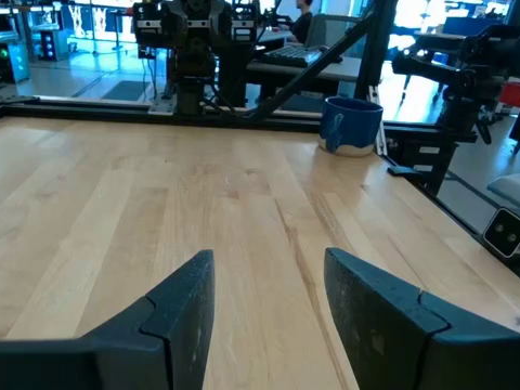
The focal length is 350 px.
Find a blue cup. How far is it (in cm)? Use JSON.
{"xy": [351, 120], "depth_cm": 59.8}
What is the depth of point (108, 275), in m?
0.309
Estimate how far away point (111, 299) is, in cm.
28.2
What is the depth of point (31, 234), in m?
0.353
